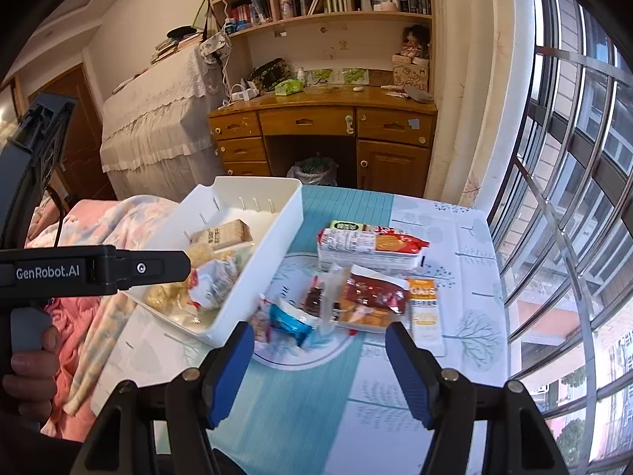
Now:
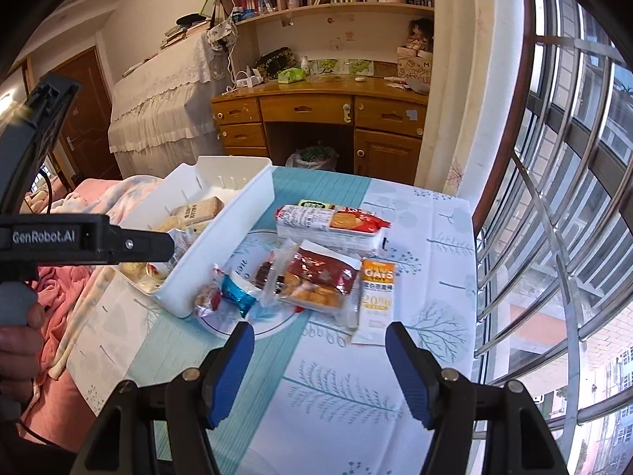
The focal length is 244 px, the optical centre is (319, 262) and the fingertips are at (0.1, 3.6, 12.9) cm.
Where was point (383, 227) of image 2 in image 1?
[423, 247]
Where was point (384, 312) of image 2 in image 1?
[433, 326]
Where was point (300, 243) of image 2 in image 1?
[349, 267]
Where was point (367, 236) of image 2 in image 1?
[410, 257]
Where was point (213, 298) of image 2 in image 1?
[266, 330]
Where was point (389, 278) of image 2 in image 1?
[432, 294]
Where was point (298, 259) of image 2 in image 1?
[352, 284]
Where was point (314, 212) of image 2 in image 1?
[357, 236]
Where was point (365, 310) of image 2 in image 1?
[417, 326]
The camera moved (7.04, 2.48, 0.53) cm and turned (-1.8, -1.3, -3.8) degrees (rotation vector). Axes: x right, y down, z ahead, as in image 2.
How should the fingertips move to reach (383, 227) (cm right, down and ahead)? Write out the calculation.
In image 1: (423, 247)
Lens distortion: too large to triangulate
Depth ≈ 31.1 cm
Right of the camera ≈ 8.4 cm
Down from the camera ≈ -4.5 cm
Offset = (right, down, depth) - fingertips = (8.4, -4.5, 31.1) - (0.1, 3.6, 12.9) = (8.3, -8.1, 18.2) cm
Between the fingers? no
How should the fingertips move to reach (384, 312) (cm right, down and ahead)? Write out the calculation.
In image 1: (433, 326)
Lens distortion: too large to triangulate
Depth ≈ 27.3 cm
Right of the camera ≈ 7.6 cm
Down from the camera ≈ 5.8 cm
Offset = (right, down, depth) - fingertips = (7.6, 5.8, 27.3) - (0.1, 3.6, 12.9) = (7.5, 2.2, 14.4) cm
Between the fingers? no
